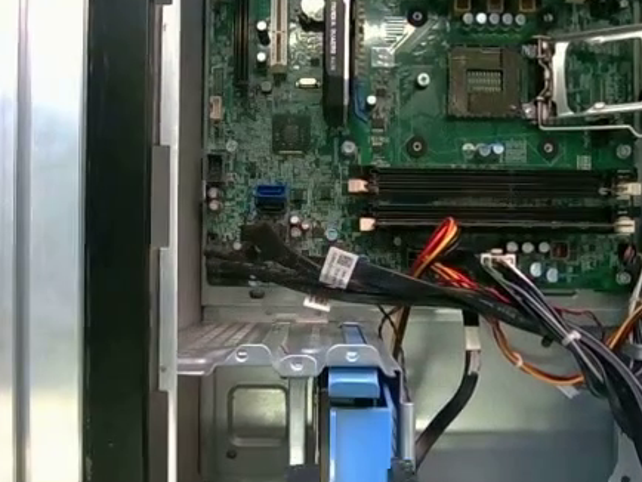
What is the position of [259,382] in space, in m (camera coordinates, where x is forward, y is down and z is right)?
(0.343, 0.083, -0.036)

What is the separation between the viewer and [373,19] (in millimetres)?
336

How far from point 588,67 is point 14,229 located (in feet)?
1.14

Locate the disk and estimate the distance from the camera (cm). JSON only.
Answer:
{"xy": [357, 423], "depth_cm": 19.1}

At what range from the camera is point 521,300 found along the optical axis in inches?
10.98

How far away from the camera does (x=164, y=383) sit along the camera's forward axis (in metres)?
0.18

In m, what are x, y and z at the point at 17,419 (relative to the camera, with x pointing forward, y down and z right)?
(0.347, 0.107, -0.183)

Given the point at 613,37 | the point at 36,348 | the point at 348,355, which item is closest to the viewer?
the point at 348,355

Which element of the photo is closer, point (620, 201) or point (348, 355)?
point (348, 355)

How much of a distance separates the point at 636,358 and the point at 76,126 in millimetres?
340

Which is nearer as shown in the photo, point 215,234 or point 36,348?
point 215,234

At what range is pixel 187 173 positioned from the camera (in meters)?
0.30

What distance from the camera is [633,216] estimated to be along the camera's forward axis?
317 mm

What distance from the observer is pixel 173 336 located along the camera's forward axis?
181mm

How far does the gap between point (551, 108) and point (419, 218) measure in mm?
97

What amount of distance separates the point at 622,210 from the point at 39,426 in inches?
14.07

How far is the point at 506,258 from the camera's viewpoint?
308mm

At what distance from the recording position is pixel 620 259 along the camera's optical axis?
13.08 inches
